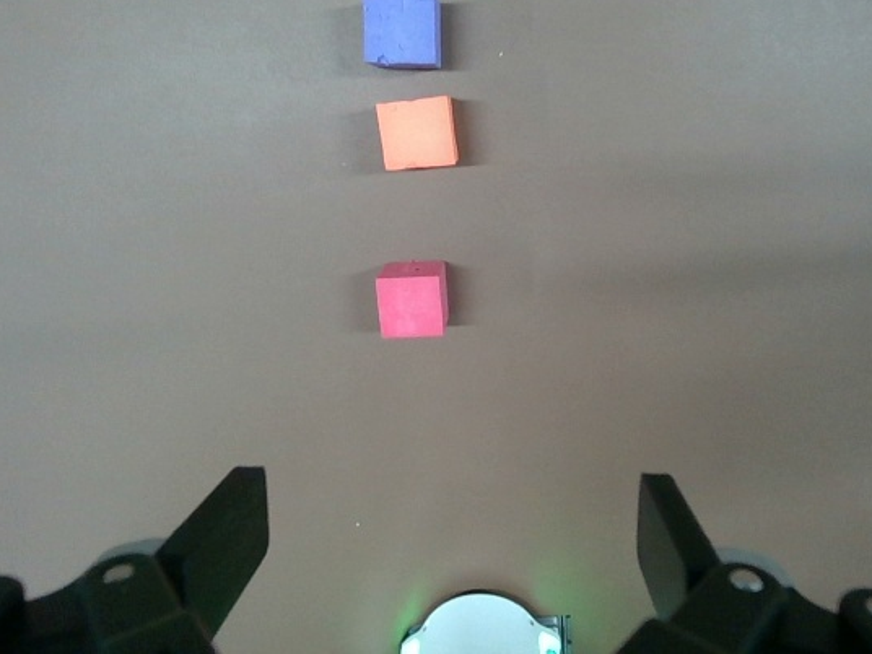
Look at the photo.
Along where the gripper points, the separation between its tips and the orange block located at (418, 132) is 40.1 cm.
Along where the gripper points, the separation between its tips and the pinkish-red cube located at (412, 303) is 42.7 cm.
Measured against the claw, the orange block located at (418, 132) lies left.
